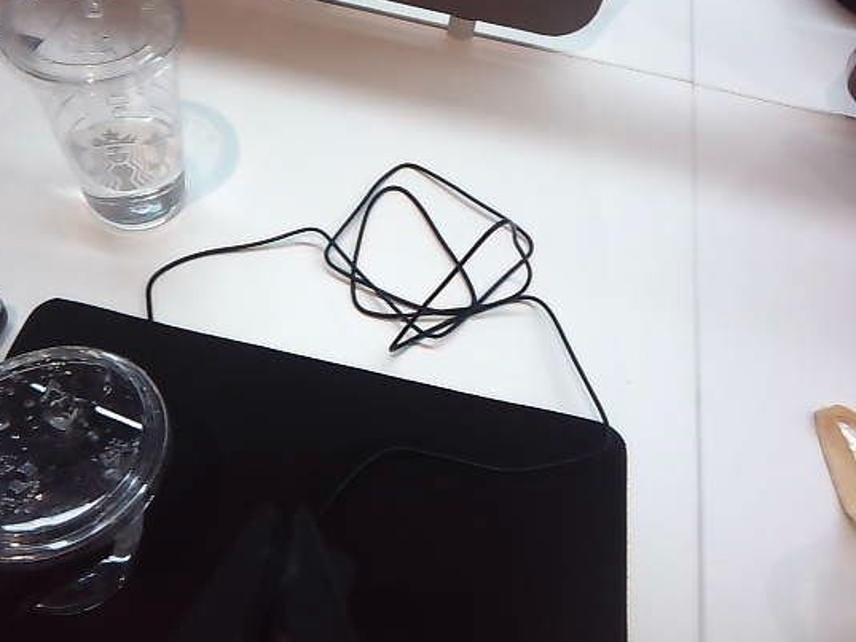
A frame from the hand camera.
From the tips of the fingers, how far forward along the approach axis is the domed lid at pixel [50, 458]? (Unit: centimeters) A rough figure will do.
About 14 centimeters
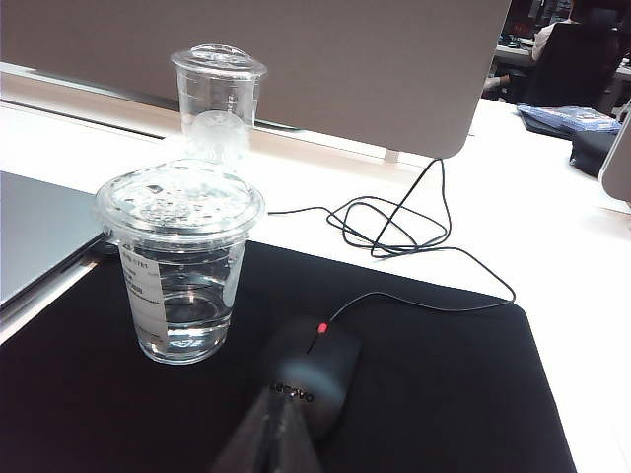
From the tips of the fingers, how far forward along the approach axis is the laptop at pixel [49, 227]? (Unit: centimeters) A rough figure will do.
About 25 centimeters
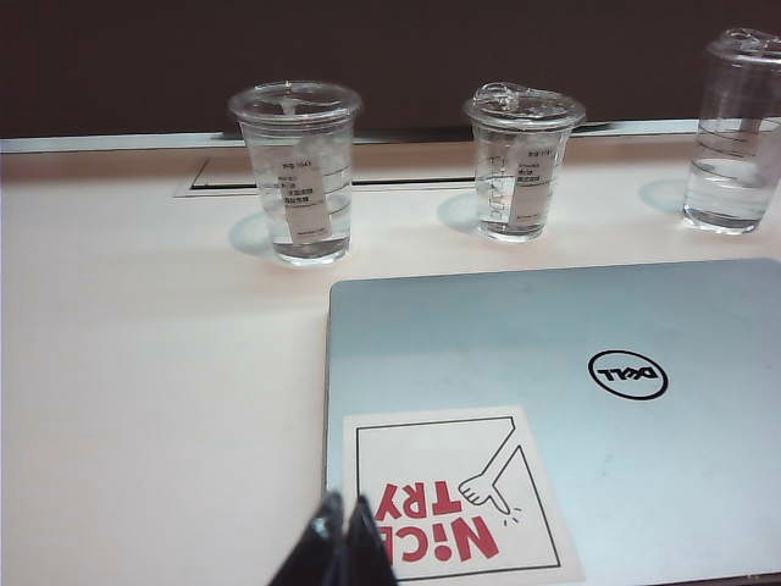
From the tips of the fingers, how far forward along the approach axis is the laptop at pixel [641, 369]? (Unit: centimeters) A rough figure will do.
About 18 centimeters
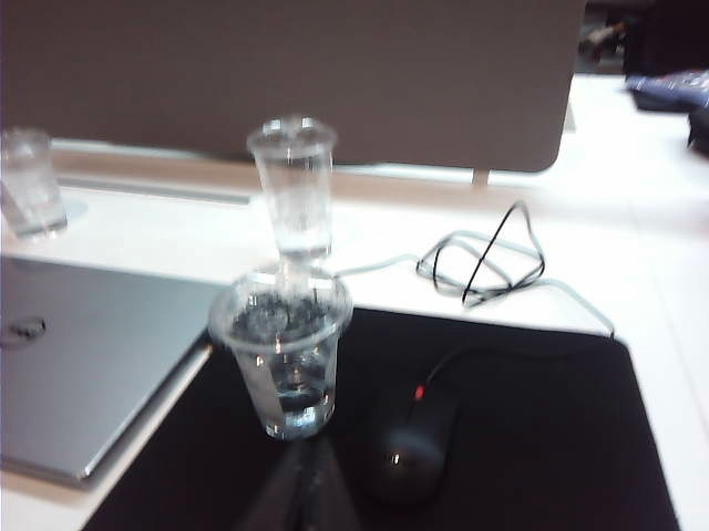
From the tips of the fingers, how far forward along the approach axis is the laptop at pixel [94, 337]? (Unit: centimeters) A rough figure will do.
About 28 centimeters
